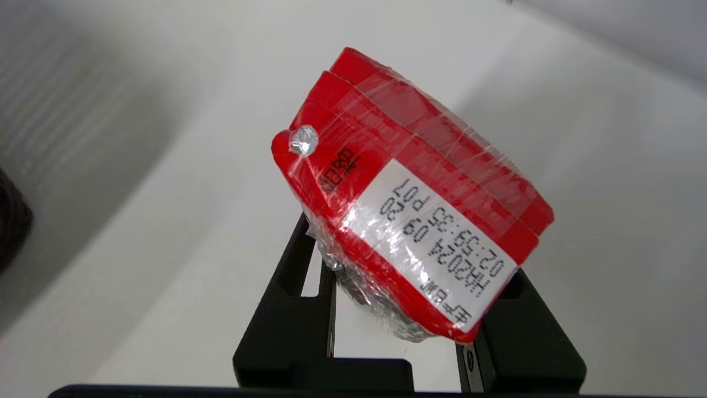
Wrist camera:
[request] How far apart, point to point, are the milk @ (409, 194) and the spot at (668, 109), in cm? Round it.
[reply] ~19 cm
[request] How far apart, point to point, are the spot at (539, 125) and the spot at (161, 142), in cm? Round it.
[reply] ~21 cm
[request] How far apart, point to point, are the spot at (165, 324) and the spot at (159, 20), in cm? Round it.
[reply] ~20 cm
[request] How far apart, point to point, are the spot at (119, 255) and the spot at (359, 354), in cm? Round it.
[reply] ~14 cm
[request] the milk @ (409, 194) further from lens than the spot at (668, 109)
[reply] No.
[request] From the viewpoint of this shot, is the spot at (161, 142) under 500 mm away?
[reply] Yes.
